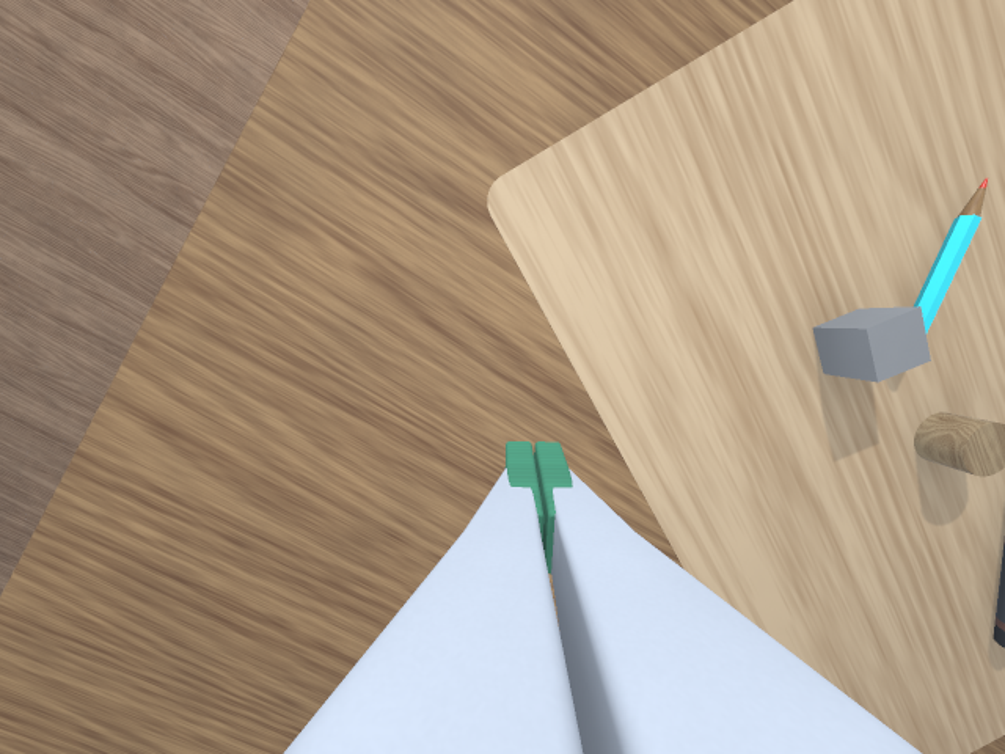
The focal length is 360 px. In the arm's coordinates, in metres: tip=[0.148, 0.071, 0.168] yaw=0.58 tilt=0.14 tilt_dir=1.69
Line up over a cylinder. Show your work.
Cylinder: pixel (961, 443)
Where the gripper would land: (509, 402)
Error right in the picture ≈ 0.244 m
Error up in the picture ≈ -0.018 m
Picture right, in the arm's axes = (cos(yaw), sin(yaw)) = (cos(0.58), sin(0.58)) = (0.836, 0.548)
Picture up, in the arm's axes = (-sin(yaw), cos(yaw)) = (-0.548, 0.836)
Move = error right × picture right + error up × picture up = 0.244 × (0.836, 0.548) + (-0.018) × (-0.548, 0.836) = (0.214, 0.119) m
Goal = tip + move = (0.148, 0.071) + (0.214, 0.119) = (0.362, 0.190) m
Length of the move = √(0.214² + 0.119²) = 0.245 m
Lined up already (within 0.02 m)? 0.245 ≥ 0.02, so no
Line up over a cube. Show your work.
Cube: pixel (873, 343)
Where the gripper would land: (509, 402)
Error right in the picture ≈ 0.174 m
Error up in the picture ≈ 0.036 m
Picture right, in the arm's axes = (cos(yaw), sin(yaw)) = (cos(0.58), sin(0.58)) = (0.836, 0.548)
Picture up, in the arm's axes = (-sin(yaw), cos(yaw)) = (-0.548, 0.836)
Move = error right × picture right + error up × picture up = 0.174 × (0.836, 0.548) + 0.036 × (-0.548, 0.836) = (0.126, 0.125) m
Goal = tip + move = (0.148, 0.071) + (0.126, 0.125) = (0.274, 0.196) m
Length of the move = √(0.126² + 0.125²) = 0.177 m
Lined up already (within 0.02 m)? 0.177 ≥ 0.02, so no
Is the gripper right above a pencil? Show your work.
Pencil: pixel (950, 256)
Where the gripper would land: (509, 402)
Error right in the picture ≈ 0.234 m
Error up in the picture ≈ 0.081 m
Picture right, in the arm's axes = (cos(yaw), sin(yaw)) = (cos(0.58), sin(0.58)) = (0.836, 0.548)
Picture up, in the arm's axes = (-sin(yaw), cos(yaw)) = (-0.548, 0.836)
Move = error right × picture right + error up × picture up = 0.234 × (0.836, 0.548) + 0.081 × (-0.548, 0.836) = (0.151, 0.196) m
Goal = tip + move = (0.148, 0.071) + (0.151, 0.196) = (0.299, 0.267) m
Length of the move = √(0.151² + 0.196²) = 0.247 m
Lined up (within 0.02 m)? 0.247 ≥ 0.02, so no
